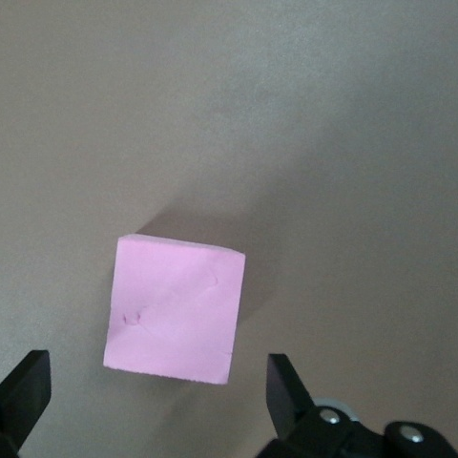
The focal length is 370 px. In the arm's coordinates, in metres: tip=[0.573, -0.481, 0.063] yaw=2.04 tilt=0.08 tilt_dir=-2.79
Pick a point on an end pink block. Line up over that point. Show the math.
End pink block: at (176, 293)
Where the gripper would land: (160, 366)
Error right in the picture ~ 0.008 m
Error up in the picture ~ 0.034 m
Picture right, in the arm's axes = (cos(yaw), sin(yaw)) = (cos(2.04), sin(2.04)) = (-0.452, 0.892)
Picture up, in the arm's axes = (-sin(yaw), cos(yaw)) = (-0.892, -0.452)
Move = error right * picture right + error up * picture up = 0.008 * (-0.452, 0.892) + 0.034 * (-0.892, -0.452) = (-0.034, -0.008) m
Goal = tip + move = (0.573, -0.481) + (-0.034, -0.008) = (0.539, -0.489) m
Distance to move = sqrt((-0.034)**2 + (-0.008)**2) = 0.035 m
Already lined up (within 0.02 m)? 0.035 >= 0.02, so no
